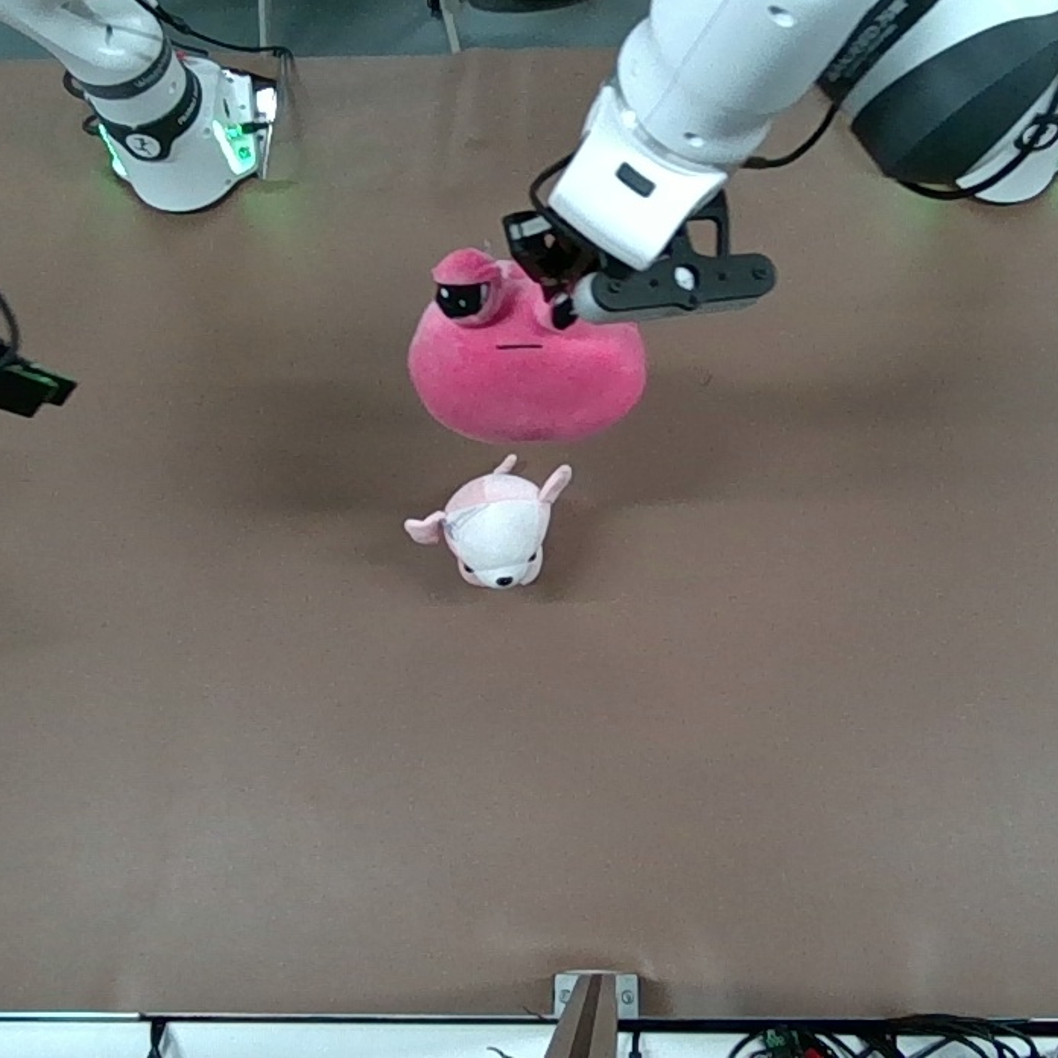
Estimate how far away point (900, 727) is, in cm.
104.6
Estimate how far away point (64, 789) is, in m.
1.043
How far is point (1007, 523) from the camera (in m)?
1.124
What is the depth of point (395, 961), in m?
0.983
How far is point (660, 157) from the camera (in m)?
0.511
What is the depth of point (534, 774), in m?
1.040
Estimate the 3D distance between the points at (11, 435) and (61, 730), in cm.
36.5
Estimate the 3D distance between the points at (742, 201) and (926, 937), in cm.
87.8
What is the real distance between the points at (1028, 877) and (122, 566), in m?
1.014
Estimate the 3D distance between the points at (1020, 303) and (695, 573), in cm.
53.3
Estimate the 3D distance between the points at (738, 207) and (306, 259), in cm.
55.4
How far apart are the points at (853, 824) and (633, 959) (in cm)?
25.8
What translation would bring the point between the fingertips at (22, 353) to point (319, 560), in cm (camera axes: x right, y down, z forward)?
10.4, 16.8, 41.2
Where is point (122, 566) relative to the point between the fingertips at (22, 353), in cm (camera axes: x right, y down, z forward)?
-11.8, 17.5, 41.0
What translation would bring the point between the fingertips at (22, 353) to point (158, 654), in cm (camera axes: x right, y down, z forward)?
-6.2, 26.9, 37.4
